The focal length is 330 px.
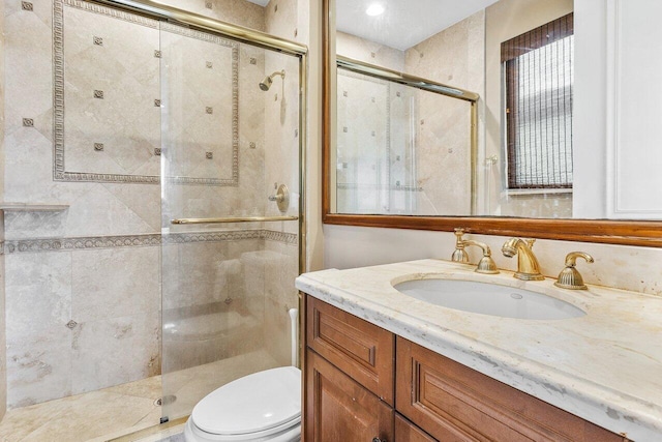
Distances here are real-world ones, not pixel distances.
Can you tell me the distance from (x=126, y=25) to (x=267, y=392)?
207 cm

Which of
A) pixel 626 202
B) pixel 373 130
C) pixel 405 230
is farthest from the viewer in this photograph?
pixel 373 130

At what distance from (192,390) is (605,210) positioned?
172cm

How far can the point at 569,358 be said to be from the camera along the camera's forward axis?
391 mm

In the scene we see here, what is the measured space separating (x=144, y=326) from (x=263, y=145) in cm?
128

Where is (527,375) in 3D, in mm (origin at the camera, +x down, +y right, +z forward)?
(174, 221, 376)

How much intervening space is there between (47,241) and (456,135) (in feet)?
6.62

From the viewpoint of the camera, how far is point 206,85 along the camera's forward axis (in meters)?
1.56

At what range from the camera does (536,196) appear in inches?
33.8

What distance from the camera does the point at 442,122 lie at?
110cm

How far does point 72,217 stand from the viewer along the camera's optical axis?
1779 mm

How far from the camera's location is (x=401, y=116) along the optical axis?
1.28m

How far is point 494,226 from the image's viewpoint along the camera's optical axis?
0.93m

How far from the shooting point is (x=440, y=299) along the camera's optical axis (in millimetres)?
894

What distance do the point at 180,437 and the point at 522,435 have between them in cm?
157

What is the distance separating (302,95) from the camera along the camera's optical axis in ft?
5.43

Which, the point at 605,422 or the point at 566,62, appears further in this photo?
the point at 566,62

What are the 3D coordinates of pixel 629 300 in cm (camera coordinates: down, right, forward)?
(15, 56, 62)

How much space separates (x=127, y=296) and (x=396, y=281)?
1.74 meters

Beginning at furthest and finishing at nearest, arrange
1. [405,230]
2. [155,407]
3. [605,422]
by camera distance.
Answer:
[155,407] → [405,230] → [605,422]

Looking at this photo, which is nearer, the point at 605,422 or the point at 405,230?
the point at 605,422

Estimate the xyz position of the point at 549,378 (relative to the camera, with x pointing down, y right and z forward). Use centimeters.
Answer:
(17, 23, 36)
